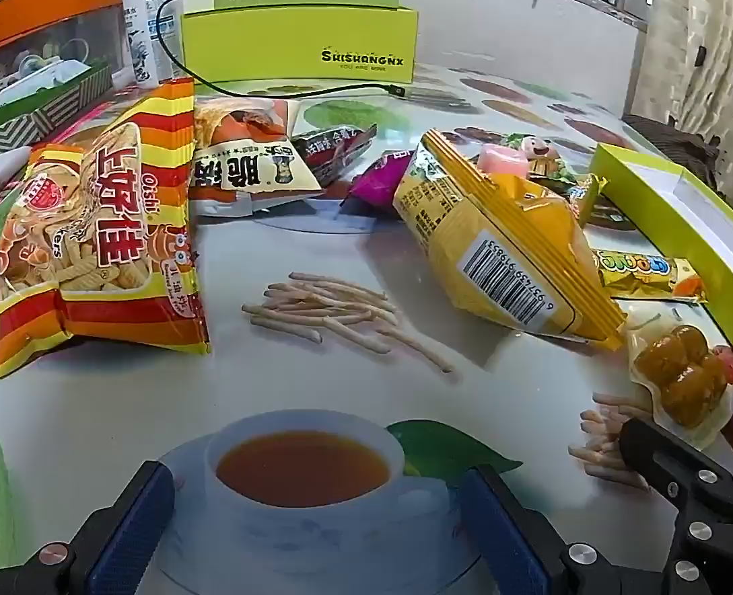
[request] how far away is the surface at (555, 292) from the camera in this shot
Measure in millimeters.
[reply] 110 mm
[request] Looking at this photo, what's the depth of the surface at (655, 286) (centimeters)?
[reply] 18.4 cm
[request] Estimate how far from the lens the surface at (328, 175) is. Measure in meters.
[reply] 0.221 m
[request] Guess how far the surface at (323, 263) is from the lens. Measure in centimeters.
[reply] 18.4 cm
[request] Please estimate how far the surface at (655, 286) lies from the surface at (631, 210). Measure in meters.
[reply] 0.106 m
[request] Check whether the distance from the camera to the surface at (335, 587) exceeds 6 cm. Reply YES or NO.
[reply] YES
